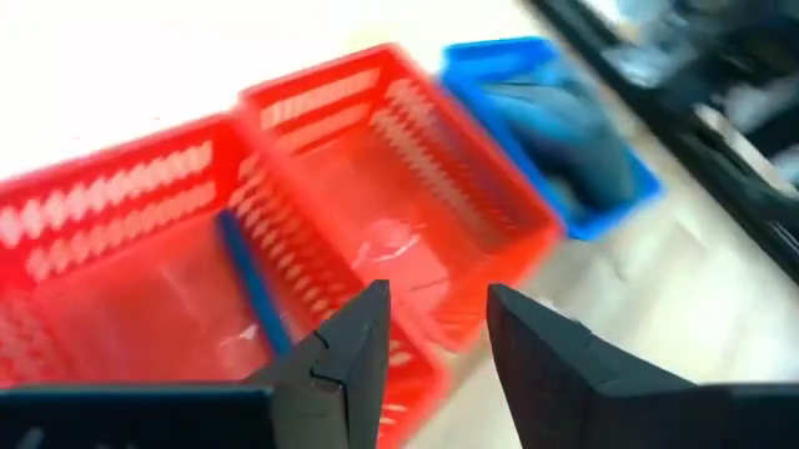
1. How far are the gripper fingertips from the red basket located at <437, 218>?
About 0.159m.
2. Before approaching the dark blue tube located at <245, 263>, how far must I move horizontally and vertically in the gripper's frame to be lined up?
Left by 0.088m, then down by 0.028m.
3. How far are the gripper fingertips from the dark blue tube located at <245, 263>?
About 0.124m.
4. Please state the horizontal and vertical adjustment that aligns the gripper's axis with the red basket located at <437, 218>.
Right by 0.012m, then down by 0.030m.
